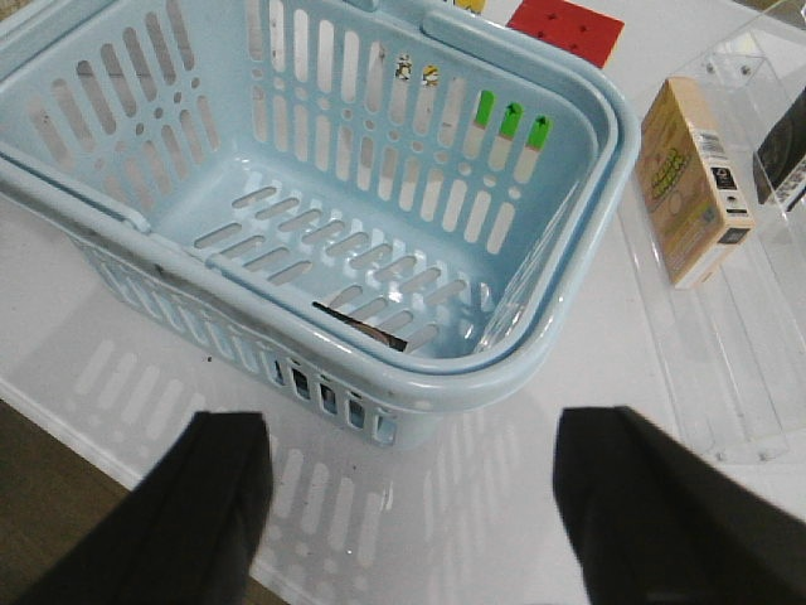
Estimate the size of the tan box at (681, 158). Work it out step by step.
Actual span: about 15.7 cm
Edges: (659, 92), (717, 267)
Apparent span = sqrt((717 - 659)^2 + (267 - 92)^2) = 184 px
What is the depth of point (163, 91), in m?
0.419
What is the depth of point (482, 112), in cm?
40.3
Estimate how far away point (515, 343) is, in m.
0.251
